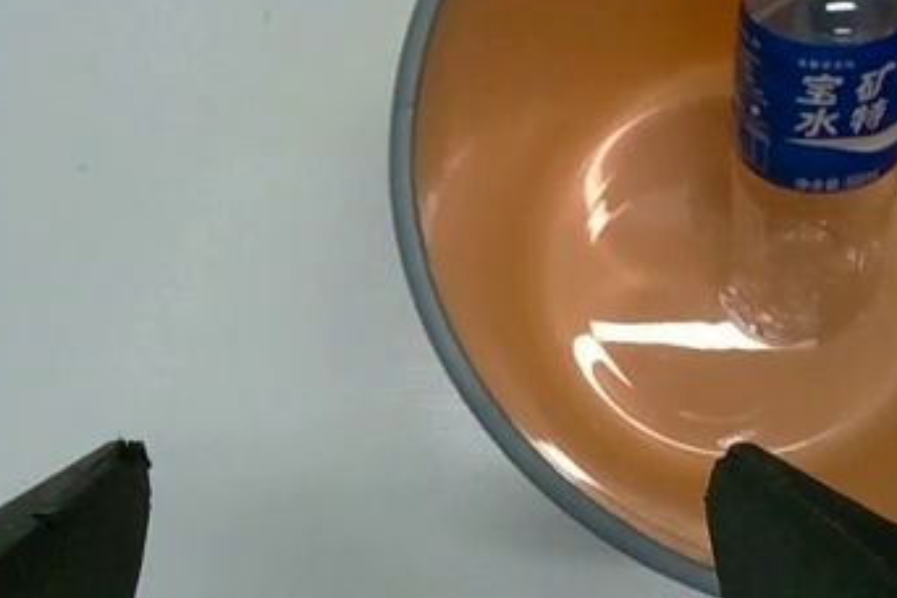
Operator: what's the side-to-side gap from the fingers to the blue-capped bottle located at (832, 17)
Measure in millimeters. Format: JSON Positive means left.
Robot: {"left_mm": -122}
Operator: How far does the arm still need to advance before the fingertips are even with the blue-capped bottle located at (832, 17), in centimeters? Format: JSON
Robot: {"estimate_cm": 19.2}
